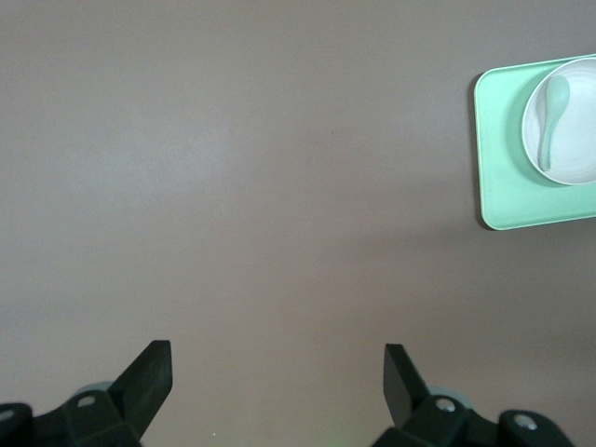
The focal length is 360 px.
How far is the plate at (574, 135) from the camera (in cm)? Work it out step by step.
Real size ≈ 18.5 cm
Edges: (558, 67), (558, 182)
Size in pixels = 182 − 67 = 115 px
Depth = focal length × real size / size in pixels = 360 × 18.5 / 115 = 57.9 cm
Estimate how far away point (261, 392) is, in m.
0.66
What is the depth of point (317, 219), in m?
0.62
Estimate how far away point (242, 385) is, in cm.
66.1
